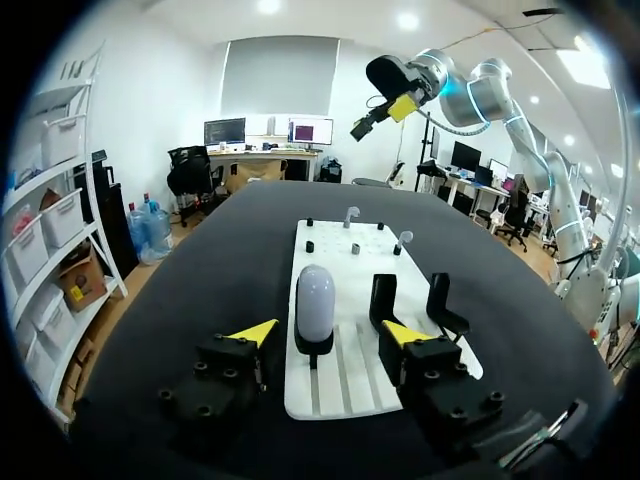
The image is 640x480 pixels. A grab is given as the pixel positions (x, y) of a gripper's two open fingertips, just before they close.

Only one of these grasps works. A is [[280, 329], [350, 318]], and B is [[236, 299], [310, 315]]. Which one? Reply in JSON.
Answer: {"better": "A", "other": "finger_hits_object"}

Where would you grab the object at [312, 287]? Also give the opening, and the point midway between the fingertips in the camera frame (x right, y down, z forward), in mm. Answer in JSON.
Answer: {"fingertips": [[281, 318], [348, 318]], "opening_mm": 45, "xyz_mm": [-10, 50, 134]}

